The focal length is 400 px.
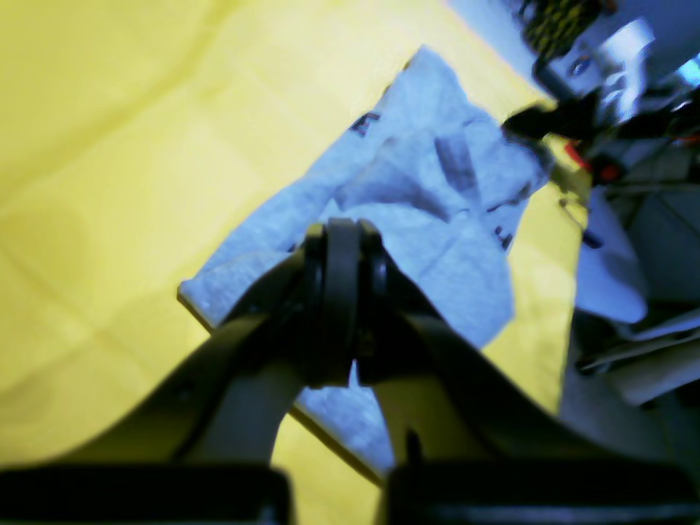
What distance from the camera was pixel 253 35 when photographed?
1.105 feet

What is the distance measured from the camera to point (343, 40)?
1.338 feet

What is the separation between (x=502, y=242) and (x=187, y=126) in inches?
11.89

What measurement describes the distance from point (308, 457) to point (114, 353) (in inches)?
4.56

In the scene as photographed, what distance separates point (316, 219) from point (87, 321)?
15.1 centimetres

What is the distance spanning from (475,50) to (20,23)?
52.2 centimetres

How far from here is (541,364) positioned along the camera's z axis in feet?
1.21

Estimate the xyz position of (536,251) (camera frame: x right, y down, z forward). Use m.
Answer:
(0.205, -0.012, 0.446)

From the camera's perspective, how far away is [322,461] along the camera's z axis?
0.22 meters

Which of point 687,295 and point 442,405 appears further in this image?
point 687,295

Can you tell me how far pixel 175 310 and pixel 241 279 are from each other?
0.04 metres

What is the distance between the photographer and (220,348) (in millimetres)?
71

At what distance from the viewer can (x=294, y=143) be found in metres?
0.31

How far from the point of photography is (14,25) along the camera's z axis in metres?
0.22

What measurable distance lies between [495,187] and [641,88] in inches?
7.12

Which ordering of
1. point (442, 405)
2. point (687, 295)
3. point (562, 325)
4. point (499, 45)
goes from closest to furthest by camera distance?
point (442, 405), point (562, 325), point (499, 45), point (687, 295)

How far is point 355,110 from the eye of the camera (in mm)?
372

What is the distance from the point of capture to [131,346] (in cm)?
19.2

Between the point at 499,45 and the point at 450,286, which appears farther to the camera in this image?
the point at 499,45

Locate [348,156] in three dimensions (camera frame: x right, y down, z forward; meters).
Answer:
(-0.001, -0.087, 0.326)

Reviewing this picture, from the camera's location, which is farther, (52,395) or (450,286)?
(450,286)

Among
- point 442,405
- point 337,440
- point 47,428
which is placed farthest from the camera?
point 337,440

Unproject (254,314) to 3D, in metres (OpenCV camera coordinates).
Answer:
(-0.020, 0.011, 0.083)
